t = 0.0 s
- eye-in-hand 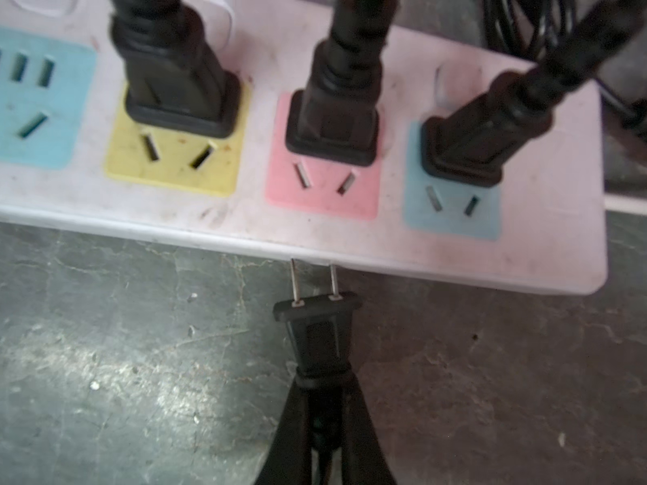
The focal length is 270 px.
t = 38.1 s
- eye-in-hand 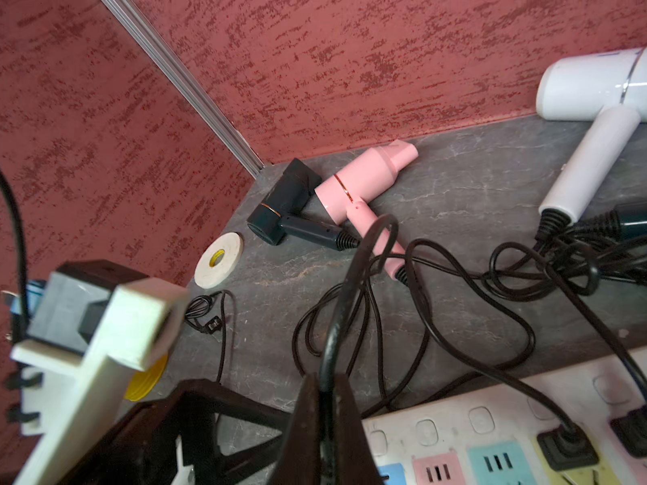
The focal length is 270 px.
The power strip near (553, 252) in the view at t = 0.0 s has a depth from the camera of 94 millimetres.
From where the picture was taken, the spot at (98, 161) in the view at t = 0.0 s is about 77 millimetres away.
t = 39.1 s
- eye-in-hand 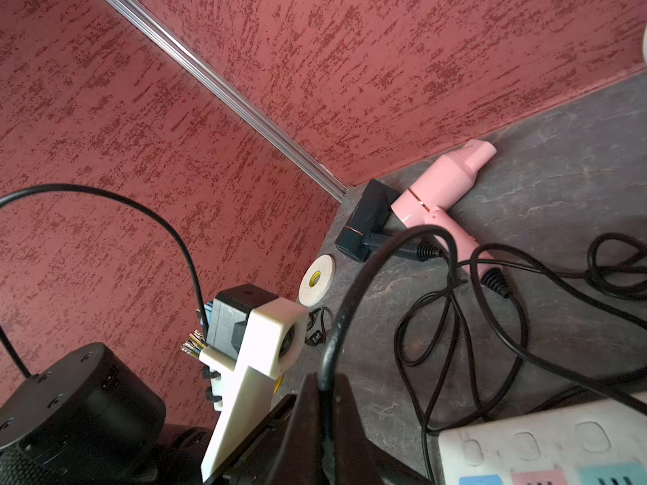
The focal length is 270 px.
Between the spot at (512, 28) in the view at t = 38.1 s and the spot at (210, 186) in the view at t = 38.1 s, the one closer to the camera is the spot at (512, 28) in the view at t = 38.1 s.
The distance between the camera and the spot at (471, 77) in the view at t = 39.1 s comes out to 416 millimetres.
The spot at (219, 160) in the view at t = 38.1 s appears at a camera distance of 714 millimetres.
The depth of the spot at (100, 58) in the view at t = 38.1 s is 515 millimetres.
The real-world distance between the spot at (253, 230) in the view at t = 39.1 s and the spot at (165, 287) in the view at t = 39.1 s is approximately 235 millimetres.
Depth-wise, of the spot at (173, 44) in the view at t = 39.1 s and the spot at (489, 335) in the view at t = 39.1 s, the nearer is the spot at (489, 335) in the view at t = 39.1 s.
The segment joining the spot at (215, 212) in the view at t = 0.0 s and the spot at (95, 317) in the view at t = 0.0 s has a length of 67 millimetres.
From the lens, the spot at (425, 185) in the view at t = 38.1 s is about 402 millimetres away.
